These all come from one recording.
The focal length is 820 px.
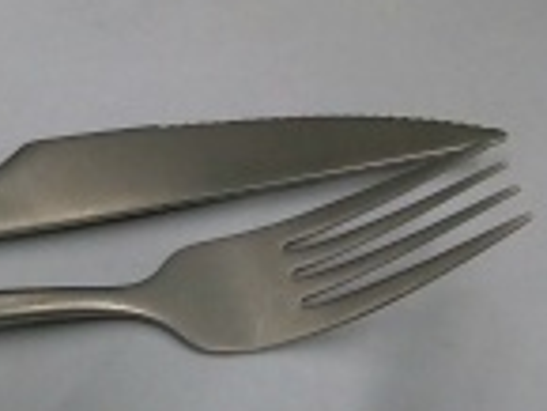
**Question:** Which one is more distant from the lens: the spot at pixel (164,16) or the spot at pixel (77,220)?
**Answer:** spot at pixel (164,16)

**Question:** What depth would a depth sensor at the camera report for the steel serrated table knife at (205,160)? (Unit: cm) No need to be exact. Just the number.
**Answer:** 16

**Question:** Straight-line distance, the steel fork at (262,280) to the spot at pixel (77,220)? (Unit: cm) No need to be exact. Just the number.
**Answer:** 4

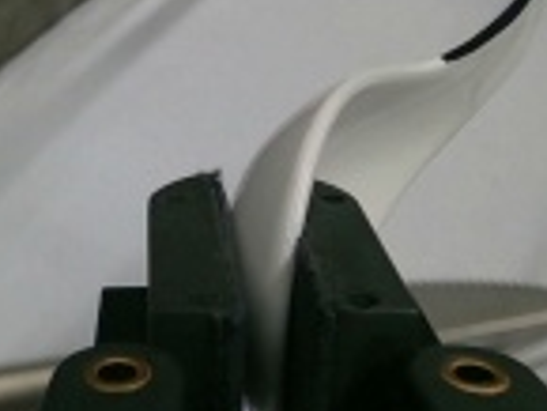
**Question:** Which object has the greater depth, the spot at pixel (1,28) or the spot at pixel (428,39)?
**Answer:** spot at pixel (428,39)

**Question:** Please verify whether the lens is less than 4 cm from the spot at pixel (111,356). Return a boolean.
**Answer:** false

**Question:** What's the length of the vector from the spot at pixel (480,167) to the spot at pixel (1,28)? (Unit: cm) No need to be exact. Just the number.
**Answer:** 15

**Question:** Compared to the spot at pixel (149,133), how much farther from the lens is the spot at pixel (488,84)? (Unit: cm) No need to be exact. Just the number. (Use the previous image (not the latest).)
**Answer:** 4

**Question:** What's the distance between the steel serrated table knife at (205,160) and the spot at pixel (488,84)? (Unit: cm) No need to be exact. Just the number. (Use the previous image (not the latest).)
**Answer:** 8

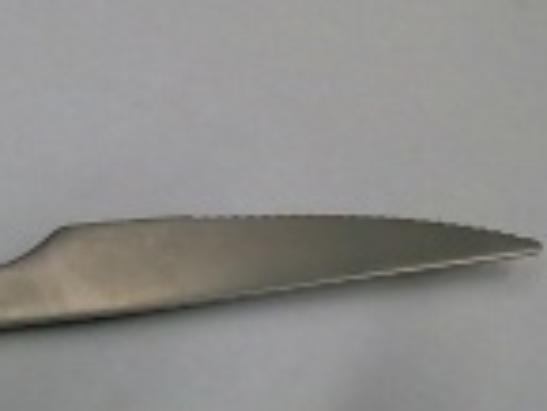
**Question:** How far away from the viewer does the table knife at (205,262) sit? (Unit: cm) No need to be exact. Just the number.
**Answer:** 16

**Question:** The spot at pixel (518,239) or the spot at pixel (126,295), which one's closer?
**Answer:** spot at pixel (126,295)

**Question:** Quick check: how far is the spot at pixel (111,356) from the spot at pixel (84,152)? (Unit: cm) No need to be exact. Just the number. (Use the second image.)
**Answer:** 16

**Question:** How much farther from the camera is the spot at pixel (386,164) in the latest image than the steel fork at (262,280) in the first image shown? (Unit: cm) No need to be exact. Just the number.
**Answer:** 4

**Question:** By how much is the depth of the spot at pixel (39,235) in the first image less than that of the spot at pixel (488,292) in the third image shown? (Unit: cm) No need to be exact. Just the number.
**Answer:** 3

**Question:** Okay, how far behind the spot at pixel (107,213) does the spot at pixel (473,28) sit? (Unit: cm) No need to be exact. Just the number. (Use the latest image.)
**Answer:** 7

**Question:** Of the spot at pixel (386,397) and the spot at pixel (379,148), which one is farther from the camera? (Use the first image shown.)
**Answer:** spot at pixel (379,148)

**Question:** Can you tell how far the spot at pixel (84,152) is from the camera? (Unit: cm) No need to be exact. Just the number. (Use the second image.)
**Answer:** 23

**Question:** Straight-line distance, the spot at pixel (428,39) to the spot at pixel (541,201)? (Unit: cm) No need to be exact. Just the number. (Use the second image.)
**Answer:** 8

